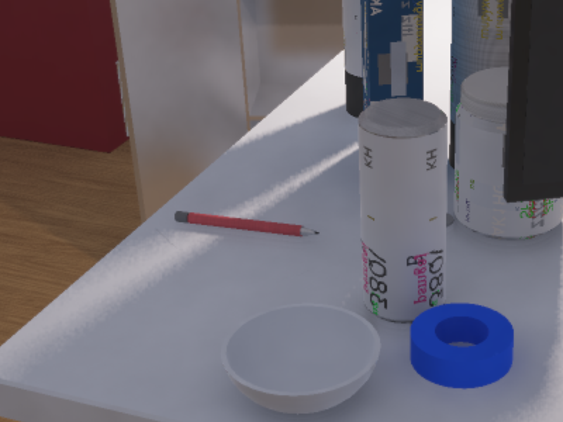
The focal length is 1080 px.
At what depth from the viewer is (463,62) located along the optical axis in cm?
81.5

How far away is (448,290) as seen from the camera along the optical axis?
708mm

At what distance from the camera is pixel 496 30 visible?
2.584 ft

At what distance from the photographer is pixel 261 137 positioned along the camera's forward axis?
945mm

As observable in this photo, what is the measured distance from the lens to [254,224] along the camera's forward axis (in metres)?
0.79

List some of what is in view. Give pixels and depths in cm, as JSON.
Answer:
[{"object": "box", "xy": [391, 17], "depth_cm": 77.2}, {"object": "can", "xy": [403, 207], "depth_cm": 63.5}, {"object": "pen", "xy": [242, 224], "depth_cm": 79.4}]

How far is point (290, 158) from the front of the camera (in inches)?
35.59

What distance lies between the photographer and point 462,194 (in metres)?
0.77
